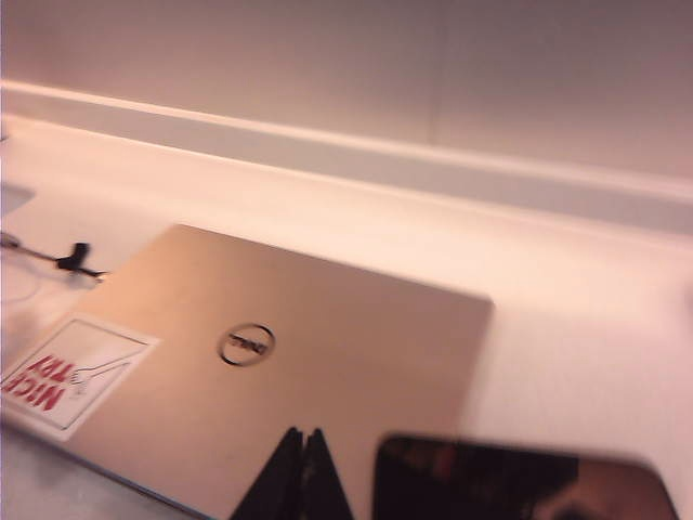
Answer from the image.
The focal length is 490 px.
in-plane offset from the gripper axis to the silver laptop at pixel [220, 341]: 3.7 inches to the left / 6.5 inches down
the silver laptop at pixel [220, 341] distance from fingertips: 11.4 inches
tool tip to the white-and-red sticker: 12.8 inches
